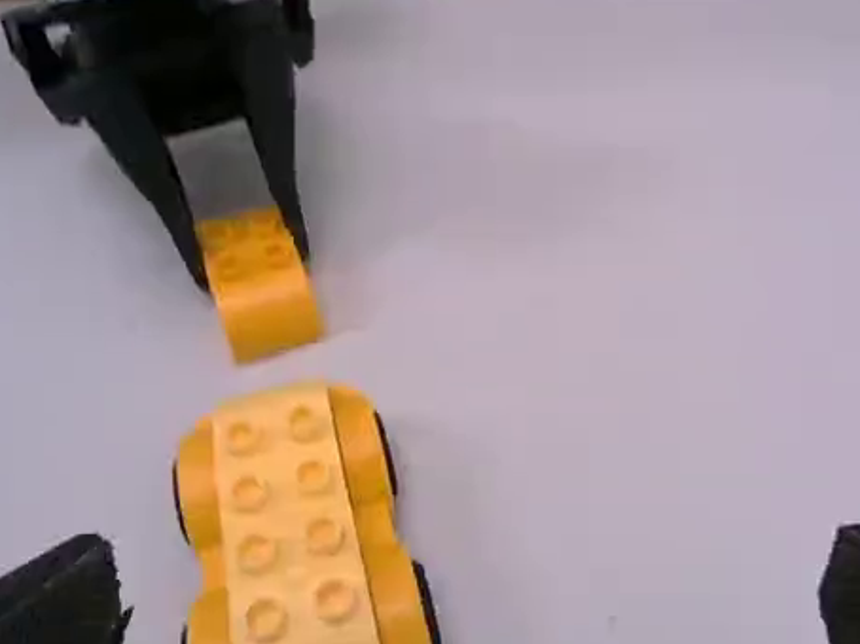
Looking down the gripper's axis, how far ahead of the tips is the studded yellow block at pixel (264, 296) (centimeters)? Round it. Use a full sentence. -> Only counting the approach direction, the studded yellow block at pixel (264, 296) is forward of the fingertip plane by 16 centimeters.
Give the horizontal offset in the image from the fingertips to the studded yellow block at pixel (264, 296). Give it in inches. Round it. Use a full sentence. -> The sideways correction needed to align the end effector with the studded yellow block at pixel (264, 296) is 3 inches left.
